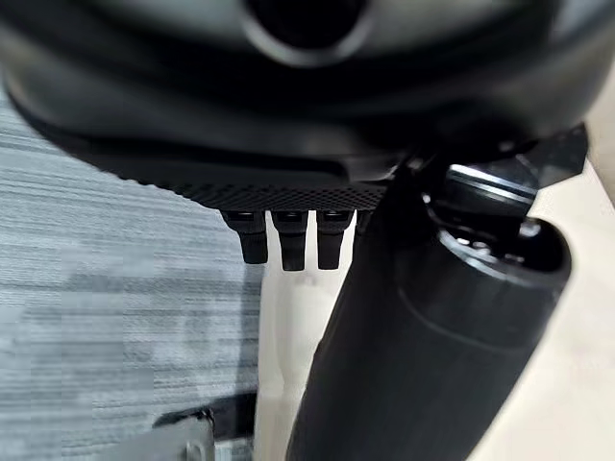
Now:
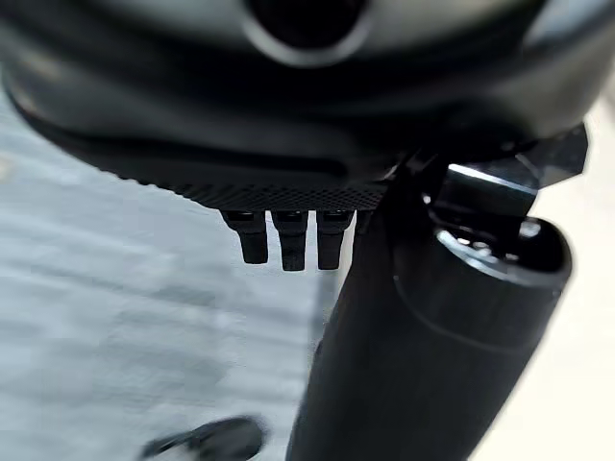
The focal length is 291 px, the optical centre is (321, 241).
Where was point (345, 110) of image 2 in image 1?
on the gripper
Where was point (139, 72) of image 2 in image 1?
on the gripper
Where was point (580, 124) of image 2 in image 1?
on the gripper
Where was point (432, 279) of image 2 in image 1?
on the gripper
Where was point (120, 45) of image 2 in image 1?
on the gripper
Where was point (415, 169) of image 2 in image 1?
on the gripper
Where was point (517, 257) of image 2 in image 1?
on the gripper
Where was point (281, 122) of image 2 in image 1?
on the gripper
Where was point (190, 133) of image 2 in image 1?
on the gripper
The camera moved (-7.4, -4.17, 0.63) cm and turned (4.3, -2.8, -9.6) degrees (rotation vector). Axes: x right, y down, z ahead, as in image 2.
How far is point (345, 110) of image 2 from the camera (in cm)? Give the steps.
Same point in image 1: it moves with the camera, so can't triangulate
Depth ~ 4.7 cm
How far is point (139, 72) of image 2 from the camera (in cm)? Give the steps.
Same point in image 1: it moves with the camera, so can't triangulate
Depth ~ 4.3 cm
